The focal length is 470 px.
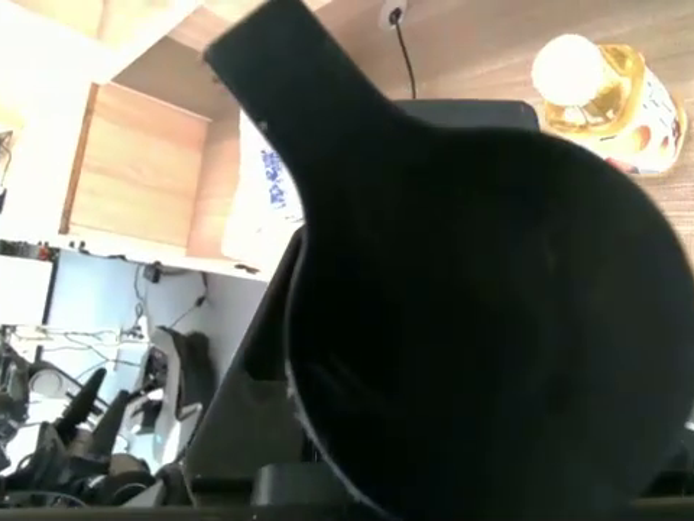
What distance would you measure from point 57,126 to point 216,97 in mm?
337

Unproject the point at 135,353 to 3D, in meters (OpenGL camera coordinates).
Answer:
(-1.325, -0.583, -2.974)

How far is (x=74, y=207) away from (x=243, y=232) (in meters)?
0.449

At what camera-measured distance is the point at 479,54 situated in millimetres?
569

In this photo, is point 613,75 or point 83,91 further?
point 83,91

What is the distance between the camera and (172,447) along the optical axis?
2160mm

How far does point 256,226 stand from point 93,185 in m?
0.451

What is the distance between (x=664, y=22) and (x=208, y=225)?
874 millimetres

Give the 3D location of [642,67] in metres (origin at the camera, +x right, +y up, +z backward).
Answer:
(0.193, 0.127, -0.301)

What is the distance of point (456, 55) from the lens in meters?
0.596

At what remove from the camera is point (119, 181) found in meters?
1.011

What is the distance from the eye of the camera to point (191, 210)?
3.656ft

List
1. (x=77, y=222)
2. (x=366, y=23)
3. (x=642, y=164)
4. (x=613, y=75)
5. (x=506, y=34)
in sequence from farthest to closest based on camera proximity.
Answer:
(x=77, y=222) → (x=366, y=23) → (x=506, y=34) → (x=642, y=164) → (x=613, y=75)

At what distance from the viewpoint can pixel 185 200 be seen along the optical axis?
110.3 cm

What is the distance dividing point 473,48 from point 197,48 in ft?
2.393

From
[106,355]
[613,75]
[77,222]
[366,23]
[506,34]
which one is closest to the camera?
[613,75]

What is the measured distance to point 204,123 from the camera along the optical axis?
112.0 cm

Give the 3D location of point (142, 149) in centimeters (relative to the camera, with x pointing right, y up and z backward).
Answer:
(-44.7, 24.2, -103.7)

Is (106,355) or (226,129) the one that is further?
(106,355)

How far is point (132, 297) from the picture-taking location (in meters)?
3.341

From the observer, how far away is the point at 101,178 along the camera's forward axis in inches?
38.94

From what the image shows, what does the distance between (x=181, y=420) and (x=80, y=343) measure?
4.269ft

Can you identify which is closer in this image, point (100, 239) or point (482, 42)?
point (482, 42)
